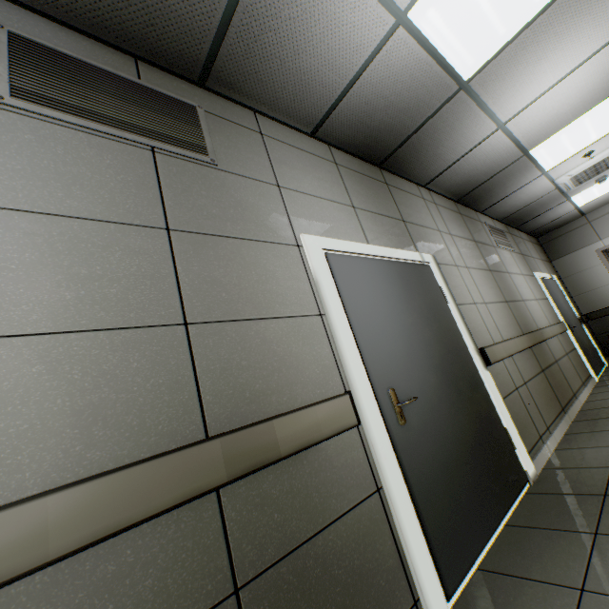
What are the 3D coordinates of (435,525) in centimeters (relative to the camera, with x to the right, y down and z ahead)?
(73, 123, 169)

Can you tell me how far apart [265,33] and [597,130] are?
15.1 ft

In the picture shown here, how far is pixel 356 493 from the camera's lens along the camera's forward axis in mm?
1489

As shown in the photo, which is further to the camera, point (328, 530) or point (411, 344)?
point (411, 344)

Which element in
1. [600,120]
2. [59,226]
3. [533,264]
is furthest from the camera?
[533,264]

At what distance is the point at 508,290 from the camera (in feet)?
14.7

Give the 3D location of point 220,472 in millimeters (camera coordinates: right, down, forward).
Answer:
(-308, 615, 1115)

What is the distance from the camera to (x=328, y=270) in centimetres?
204

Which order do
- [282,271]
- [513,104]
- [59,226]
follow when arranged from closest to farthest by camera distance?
[59,226], [282,271], [513,104]

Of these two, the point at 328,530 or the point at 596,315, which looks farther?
the point at 596,315

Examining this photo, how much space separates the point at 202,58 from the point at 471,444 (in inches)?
125

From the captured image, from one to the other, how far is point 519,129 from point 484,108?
80 cm

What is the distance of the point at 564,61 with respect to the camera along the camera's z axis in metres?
2.74

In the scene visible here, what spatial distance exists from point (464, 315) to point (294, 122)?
2.46 meters

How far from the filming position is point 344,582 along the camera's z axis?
1.28 meters

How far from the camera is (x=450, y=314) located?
9.59 feet

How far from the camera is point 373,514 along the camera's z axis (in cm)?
150

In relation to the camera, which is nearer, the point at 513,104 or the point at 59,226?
the point at 59,226

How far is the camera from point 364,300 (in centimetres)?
217

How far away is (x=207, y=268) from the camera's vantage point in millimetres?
1506

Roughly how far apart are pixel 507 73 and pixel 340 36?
1.72 meters

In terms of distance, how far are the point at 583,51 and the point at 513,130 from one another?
809 mm

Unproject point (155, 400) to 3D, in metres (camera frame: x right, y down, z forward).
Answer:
(-0.55, 0.36, 1.13)
